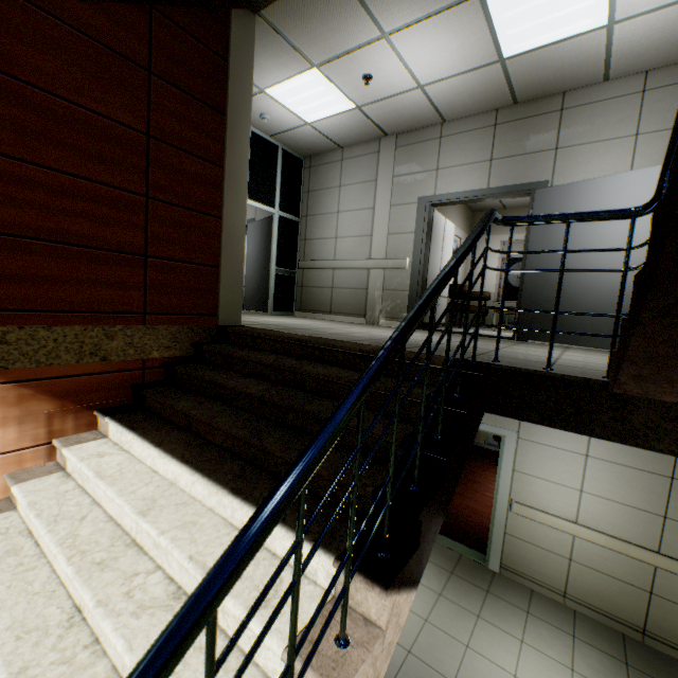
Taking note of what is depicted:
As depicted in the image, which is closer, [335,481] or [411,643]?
[335,481]

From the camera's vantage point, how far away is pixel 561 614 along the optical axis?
445 cm

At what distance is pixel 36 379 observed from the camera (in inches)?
97.0

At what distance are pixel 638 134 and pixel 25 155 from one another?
19.9ft

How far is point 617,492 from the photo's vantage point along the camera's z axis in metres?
4.27

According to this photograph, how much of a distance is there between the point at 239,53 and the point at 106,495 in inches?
161

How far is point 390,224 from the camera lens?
5.98m

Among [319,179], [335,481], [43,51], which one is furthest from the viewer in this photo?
[319,179]

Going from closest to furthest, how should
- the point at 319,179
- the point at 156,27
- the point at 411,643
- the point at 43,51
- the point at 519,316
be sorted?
the point at 43,51 < the point at 156,27 < the point at 411,643 < the point at 519,316 < the point at 319,179

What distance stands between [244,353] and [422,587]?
4261mm

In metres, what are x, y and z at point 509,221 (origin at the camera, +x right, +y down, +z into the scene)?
(1.13, -0.78, 2.25)

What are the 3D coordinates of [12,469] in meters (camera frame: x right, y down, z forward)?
(-2.33, 0.93, 2.42)

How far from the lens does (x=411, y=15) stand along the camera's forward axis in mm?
3449

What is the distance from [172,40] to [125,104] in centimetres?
78

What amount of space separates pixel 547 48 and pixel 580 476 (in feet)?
16.9

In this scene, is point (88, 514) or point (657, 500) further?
point (657, 500)

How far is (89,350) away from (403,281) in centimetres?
457

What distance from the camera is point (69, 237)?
8.26 feet

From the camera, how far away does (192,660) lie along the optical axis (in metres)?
1.27

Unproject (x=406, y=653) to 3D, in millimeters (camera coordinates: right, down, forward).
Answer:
(755, 3523, 3803)

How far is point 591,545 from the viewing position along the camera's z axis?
175 inches

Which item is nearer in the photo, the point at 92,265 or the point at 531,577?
the point at 92,265

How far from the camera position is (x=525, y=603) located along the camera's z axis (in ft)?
15.1
